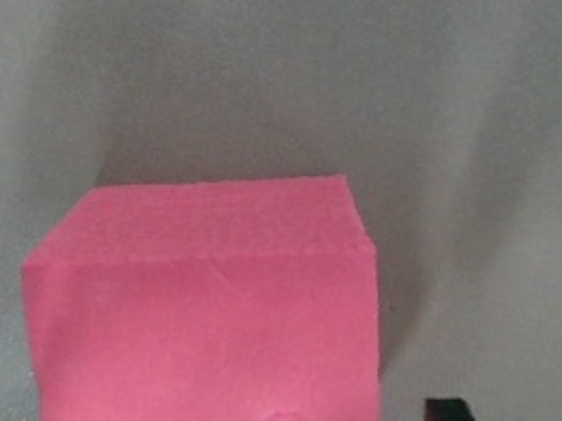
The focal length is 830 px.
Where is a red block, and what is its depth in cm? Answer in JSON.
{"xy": [204, 387], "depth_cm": 13.8}
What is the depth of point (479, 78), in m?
0.192
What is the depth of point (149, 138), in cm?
19.6
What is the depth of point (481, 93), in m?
0.193
